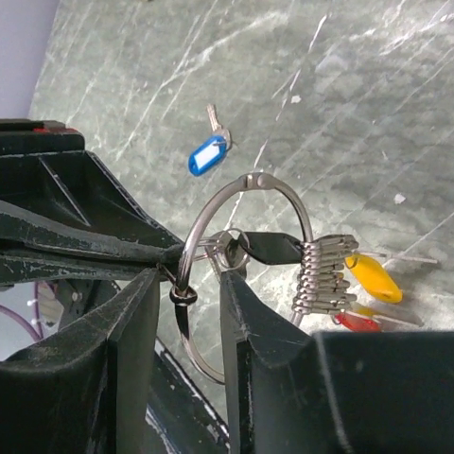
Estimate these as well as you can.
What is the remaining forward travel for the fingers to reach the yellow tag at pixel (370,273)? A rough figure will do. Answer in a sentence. The axial distance from the jaws to the yellow tag at pixel (370,273) is 49 mm.
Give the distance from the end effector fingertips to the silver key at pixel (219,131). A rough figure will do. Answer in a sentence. From the fingertips, the distance to the silver key at pixel (219,131) comes to 239 mm.
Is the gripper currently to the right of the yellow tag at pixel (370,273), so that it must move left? no
